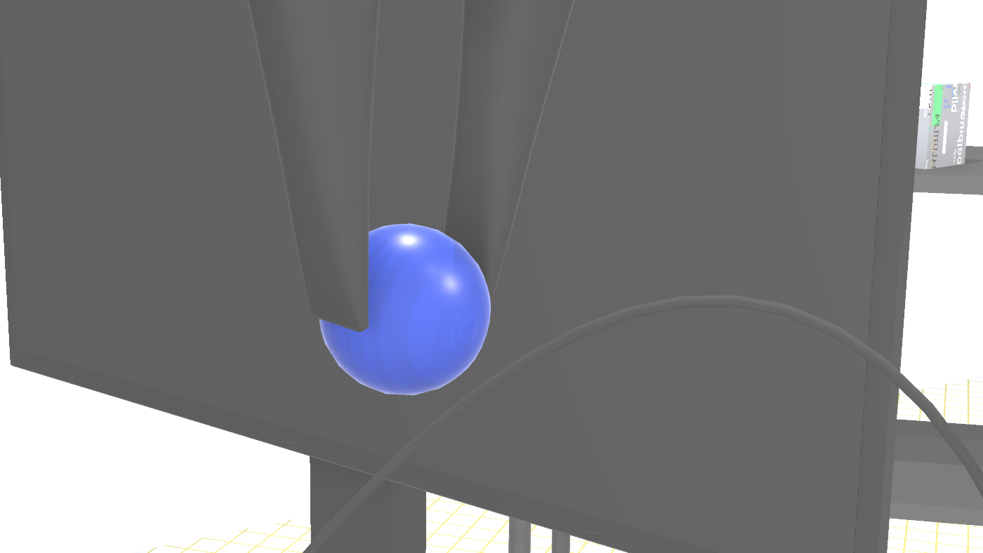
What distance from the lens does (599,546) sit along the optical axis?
2.640 m

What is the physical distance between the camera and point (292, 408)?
0.694 meters

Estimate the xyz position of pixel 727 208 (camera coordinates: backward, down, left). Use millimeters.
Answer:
(-526, -25, -87)

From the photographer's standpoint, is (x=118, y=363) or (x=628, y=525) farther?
(x=118, y=363)

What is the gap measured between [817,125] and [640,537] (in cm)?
18.3

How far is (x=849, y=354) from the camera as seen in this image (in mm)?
503

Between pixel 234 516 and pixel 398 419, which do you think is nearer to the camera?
pixel 398 419

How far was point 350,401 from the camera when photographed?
667 millimetres

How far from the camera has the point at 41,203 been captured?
0.803 m

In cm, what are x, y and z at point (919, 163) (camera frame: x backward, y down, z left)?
(-120.1, -9.5, -36.1)

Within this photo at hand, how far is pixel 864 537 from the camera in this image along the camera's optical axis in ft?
1.674

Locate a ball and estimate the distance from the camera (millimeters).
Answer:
(415, 313), 311 millimeters

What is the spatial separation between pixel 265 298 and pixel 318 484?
9.6 centimetres

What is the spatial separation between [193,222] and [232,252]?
1.23 inches

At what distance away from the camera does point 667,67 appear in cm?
53.3

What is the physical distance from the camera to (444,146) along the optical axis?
60.8 centimetres

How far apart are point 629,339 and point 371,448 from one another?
0.159 meters

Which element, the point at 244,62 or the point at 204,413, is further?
the point at 204,413
